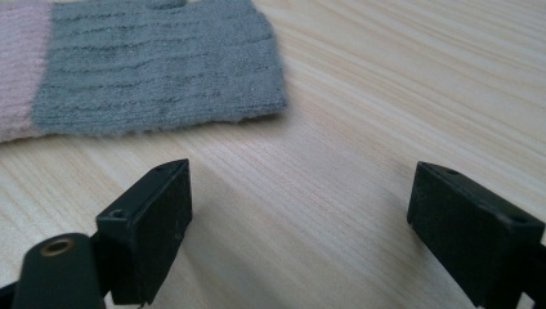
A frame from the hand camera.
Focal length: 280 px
the surface at <354, 289> z-depth: 9.1 centimeters
closer: the surface at <262, 126> or the surface at <161, 198>: the surface at <161, 198>
depth order the surface at <251, 197> vs the surface at <335, 110> - farther: the surface at <335, 110>
the surface at <359, 291> distance from lens: 9.1 centimeters
estimated depth of the surface at <75, 191>: 10.8 centimeters
